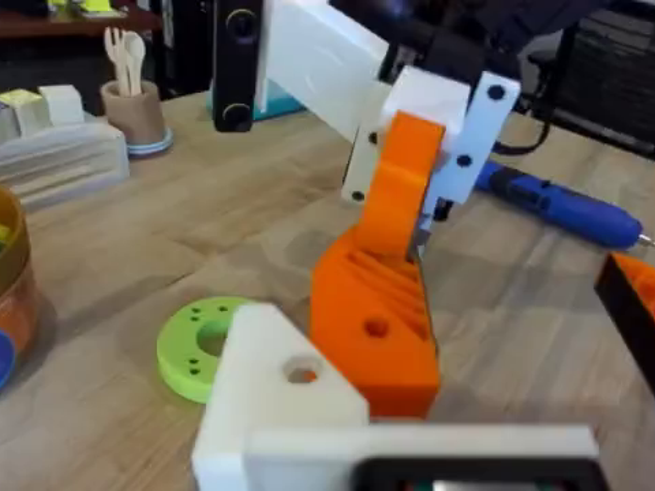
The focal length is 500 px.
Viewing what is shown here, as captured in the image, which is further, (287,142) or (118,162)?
(287,142)

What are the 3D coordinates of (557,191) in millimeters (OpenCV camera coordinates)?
(270, -63, 565)

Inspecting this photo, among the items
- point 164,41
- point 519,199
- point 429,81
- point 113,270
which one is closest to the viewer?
point 429,81

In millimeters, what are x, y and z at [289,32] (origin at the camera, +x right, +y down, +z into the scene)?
(-21, -125, 294)

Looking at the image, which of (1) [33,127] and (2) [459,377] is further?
(1) [33,127]

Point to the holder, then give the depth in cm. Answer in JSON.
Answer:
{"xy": [179, 352], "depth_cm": 34.0}

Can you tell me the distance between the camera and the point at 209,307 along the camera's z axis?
0.376 meters

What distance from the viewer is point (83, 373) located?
1.119 ft

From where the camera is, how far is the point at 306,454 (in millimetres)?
83

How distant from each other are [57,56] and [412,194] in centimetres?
341.2

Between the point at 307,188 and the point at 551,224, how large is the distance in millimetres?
296

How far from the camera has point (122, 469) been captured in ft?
0.951

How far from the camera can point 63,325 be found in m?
0.372

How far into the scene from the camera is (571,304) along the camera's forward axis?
459 millimetres

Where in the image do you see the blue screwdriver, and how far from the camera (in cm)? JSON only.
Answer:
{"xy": [561, 212], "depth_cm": 55.8}

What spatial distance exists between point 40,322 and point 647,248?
62.0cm

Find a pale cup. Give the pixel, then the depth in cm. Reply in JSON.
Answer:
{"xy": [138, 116], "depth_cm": 56.6}

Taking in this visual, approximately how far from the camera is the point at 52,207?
1.602ft

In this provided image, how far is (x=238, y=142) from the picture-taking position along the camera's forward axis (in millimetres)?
651

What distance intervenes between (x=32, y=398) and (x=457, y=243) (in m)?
0.391
